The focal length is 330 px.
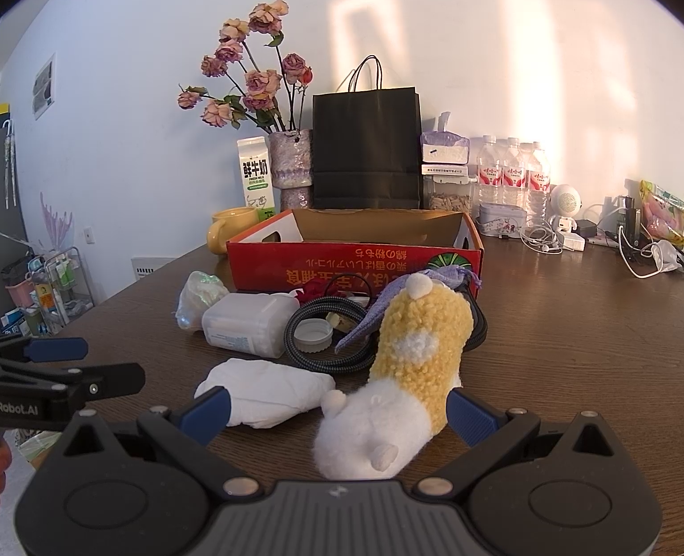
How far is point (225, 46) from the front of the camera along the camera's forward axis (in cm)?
55.9

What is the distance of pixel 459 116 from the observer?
2.350 ft

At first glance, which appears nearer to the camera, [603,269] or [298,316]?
[298,316]

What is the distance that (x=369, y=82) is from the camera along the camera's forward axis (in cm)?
74.9

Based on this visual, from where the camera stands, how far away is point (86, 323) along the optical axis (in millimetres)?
393

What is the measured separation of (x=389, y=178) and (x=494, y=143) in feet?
0.914

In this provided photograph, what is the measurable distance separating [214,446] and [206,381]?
67 mm

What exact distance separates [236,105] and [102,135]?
0.894 m

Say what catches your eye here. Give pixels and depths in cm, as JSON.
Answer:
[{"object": "plush toy", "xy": [410, 360], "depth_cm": 18.0}, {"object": "table", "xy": [561, 338], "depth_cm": 30.1}, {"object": "red cardboard box", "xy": [356, 262], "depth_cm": 39.1}]

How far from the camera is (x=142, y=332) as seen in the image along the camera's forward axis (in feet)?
1.185

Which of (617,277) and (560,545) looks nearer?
(560,545)

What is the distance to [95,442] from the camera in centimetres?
6.1

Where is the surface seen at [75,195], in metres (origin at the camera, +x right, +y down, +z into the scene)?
(-1.403, -0.485, 1.301)

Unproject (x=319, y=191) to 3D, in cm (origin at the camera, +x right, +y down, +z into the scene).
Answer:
(-5.3, -21.2, 79.7)

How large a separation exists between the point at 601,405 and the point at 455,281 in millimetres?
183

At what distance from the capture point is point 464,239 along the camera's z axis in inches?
19.20

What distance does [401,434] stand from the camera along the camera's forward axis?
0.507 feet

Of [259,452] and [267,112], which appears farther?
[267,112]
